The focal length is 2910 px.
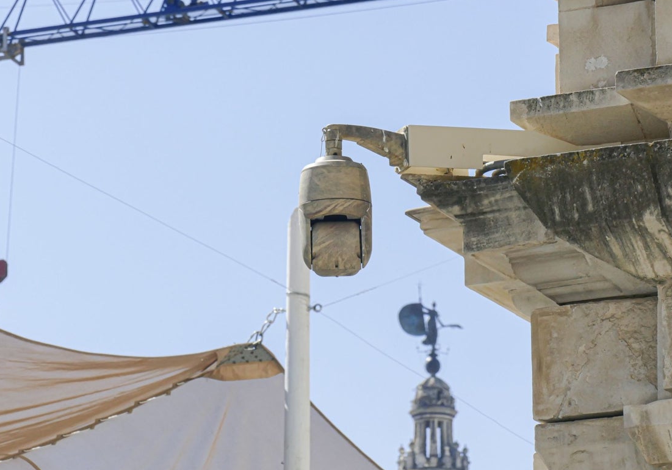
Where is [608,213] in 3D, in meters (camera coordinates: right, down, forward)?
(0.98, -0.08, 10.45)

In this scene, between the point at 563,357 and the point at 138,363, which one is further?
the point at 138,363

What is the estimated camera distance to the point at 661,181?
1024cm

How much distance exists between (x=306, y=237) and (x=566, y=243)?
1.16 m

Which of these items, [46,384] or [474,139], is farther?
[46,384]

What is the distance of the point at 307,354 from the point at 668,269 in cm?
929

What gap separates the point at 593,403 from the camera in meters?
10.9

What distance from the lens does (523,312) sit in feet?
41.0

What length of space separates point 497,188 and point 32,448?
30.8 feet

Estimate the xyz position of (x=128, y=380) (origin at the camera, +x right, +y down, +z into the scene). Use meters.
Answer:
(-1.53, 1.07, 21.44)

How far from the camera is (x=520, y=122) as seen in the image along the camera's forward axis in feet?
36.7

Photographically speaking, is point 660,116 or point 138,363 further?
point 138,363

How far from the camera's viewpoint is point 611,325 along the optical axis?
11035 millimetres

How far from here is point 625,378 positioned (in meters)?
10.8

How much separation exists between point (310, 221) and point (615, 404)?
153 centimetres

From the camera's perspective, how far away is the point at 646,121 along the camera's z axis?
10.9 meters

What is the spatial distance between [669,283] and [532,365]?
35.4 inches

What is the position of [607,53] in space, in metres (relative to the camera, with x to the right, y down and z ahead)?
(1.05, -0.70, 11.27)

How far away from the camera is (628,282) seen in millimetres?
11020

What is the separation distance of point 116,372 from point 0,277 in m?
21.5

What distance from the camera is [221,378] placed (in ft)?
71.8
